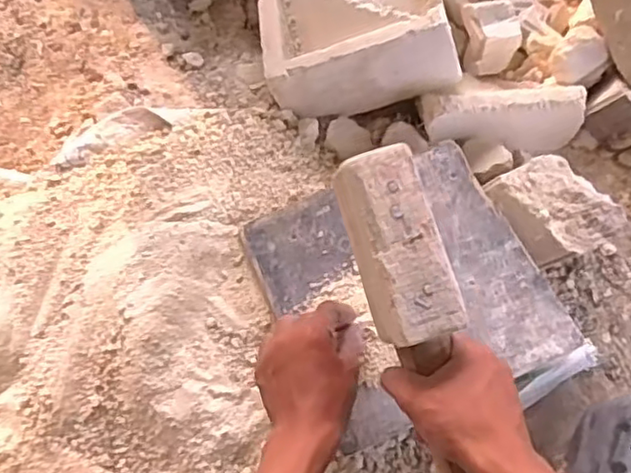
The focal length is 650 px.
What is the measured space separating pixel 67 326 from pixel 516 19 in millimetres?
580

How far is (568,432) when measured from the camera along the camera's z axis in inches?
25.25

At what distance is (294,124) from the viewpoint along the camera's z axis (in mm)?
729

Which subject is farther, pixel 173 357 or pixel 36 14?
pixel 36 14

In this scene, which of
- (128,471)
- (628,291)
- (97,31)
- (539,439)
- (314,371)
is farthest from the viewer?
(97,31)

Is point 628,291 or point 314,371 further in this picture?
point 628,291

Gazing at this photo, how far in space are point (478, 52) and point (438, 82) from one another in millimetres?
79

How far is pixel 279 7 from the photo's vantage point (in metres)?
0.737

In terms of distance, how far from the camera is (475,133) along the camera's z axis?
71.0 cm

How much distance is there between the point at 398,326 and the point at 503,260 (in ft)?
0.751

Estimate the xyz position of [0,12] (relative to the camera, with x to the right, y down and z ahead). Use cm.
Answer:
(-39.3, -28.0, 80.9)

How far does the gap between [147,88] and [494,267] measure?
1.432ft

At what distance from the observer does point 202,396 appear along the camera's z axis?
585 mm

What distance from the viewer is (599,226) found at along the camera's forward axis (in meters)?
0.629

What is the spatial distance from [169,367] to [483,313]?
293 millimetres

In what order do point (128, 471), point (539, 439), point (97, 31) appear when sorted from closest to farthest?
1. point (128, 471)
2. point (539, 439)
3. point (97, 31)

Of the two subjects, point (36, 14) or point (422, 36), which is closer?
point (422, 36)

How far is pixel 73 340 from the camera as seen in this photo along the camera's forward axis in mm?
588

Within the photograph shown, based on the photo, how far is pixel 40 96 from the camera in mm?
770

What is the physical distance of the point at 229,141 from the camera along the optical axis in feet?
2.319

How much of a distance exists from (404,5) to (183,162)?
0.293 metres

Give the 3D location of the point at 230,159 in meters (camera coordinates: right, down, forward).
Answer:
(-0.090, -0.082, 0.693)

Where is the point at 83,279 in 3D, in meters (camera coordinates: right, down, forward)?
(-0.221, 0.041, 0.619)
